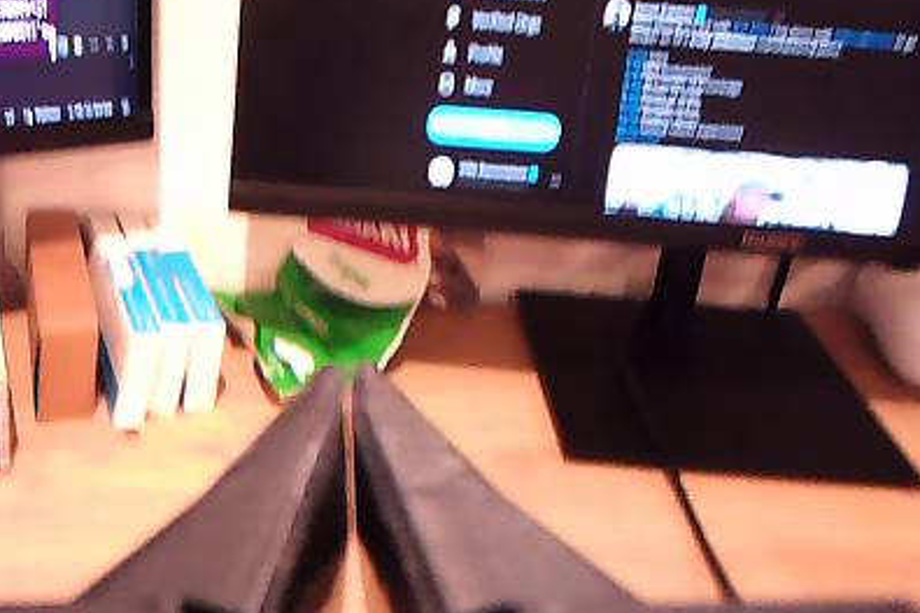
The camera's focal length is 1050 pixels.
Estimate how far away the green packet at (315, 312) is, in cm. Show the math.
Real size ≈ 11.3 cm
Edges: (255, 348), (427, 246)
Size in pixels = √((427 - 255)² + (348 - 246)²) = 200 px
Depth = focal length · real size / size in pixels = 1050 · 11.3 / 200 = 59.3 cm
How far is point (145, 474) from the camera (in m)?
0.50
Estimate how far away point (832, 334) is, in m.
0.69
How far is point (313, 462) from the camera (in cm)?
10.2
